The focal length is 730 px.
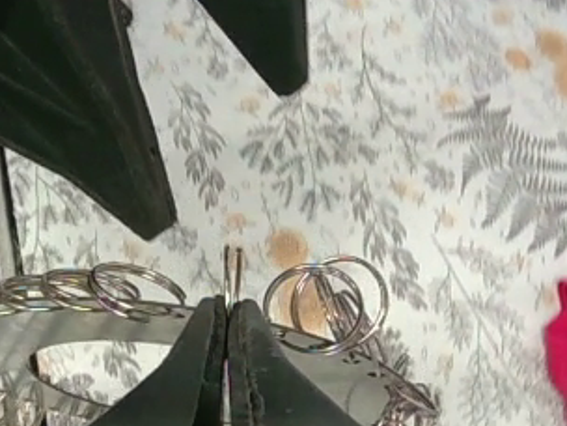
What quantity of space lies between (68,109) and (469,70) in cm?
49.4

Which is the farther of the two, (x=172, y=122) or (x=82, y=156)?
(x=172, y=122)

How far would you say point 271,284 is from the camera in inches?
18.92

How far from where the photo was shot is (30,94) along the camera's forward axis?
0.171 metres

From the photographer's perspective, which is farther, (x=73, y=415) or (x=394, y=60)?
(x=394, y=60)

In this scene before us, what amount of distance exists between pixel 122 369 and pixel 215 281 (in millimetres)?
85

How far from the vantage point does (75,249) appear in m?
0.487

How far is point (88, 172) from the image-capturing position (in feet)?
0.611

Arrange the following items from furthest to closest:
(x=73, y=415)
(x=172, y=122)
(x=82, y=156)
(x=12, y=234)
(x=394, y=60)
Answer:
(x=394, y=60), (x=172, y=122), (x=12, y=234), (x=73, y=415), (x=82, y=156)

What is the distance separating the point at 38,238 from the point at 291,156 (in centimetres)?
19.3

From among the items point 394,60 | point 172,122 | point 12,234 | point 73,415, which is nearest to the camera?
point 73,415

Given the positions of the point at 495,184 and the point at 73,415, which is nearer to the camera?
the point at 73,415

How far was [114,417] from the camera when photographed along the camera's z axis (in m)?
0.085

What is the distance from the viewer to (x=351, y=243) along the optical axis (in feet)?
1.723

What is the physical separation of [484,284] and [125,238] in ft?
0.837

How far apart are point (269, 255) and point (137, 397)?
419mm

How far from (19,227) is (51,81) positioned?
1.126 ft

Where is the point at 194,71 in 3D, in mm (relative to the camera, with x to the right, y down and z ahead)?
(-69, -109, 566)

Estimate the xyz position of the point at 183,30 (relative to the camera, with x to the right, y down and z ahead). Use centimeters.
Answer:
(-8.0, -14.5, 58.1)

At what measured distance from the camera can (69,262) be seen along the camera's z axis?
19.01 inches

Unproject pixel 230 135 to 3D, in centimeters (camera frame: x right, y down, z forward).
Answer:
(-4.0, -5.8, 54.7)

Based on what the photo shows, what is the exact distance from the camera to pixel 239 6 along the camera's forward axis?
0.230 m

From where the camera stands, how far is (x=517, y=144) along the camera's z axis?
0.589 meters
